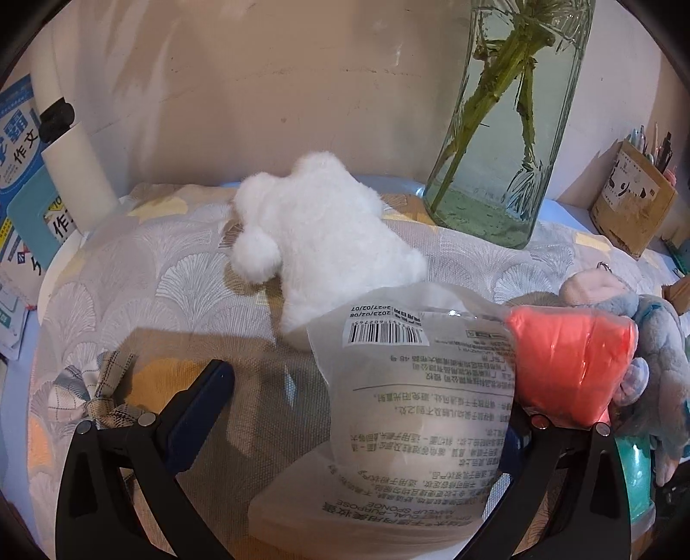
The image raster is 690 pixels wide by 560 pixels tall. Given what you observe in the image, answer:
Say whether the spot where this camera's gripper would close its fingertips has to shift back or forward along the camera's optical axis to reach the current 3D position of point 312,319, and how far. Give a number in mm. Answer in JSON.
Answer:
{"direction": "back", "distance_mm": 28}

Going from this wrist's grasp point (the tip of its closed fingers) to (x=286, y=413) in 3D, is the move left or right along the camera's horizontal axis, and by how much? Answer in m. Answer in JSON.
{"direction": "left", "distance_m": 0.022}

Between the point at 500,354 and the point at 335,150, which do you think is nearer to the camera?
the point at 500,354

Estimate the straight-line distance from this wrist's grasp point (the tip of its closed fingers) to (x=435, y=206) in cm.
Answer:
12.1

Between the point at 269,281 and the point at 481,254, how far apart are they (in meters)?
0.122

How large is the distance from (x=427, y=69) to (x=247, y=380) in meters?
0.232

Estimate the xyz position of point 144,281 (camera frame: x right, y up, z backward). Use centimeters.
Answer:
(-11.6, 0.5, -12.3)

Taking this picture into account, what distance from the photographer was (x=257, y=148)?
0.631 feet

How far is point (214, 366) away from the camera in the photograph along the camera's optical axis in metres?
0.095

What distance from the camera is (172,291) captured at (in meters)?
0.125

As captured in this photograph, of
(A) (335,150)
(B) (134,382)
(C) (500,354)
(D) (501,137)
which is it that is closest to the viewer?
(C) (500,354)

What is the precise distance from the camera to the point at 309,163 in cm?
12.3

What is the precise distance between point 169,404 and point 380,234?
108 mm

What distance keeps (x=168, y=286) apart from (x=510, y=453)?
17.2 cm

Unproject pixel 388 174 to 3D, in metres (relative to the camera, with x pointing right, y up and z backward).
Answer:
(0.041, 0.102, -0.219)

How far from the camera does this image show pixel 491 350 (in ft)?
0.236

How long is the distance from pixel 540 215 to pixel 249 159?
0.281 meters

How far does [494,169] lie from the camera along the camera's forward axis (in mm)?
143

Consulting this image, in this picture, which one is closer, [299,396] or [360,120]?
[299,396]

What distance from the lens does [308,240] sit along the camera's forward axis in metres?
0.106

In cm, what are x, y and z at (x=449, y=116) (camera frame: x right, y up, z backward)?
(8.7, 14.0, -17.0)

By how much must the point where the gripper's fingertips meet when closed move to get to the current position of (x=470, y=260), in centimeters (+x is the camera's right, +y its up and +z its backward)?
(7.4, 5.1, -0.9)

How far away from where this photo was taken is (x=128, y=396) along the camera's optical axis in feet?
0.300

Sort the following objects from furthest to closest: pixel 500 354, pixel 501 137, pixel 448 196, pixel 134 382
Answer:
1. pixel 448 196
2. pixel 501 137
3. pixel 134 382
4. pixel 500 354

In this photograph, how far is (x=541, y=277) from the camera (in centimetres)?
13.9

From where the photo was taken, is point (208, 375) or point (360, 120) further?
point (360, 120)

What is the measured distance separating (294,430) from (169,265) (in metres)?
0.115
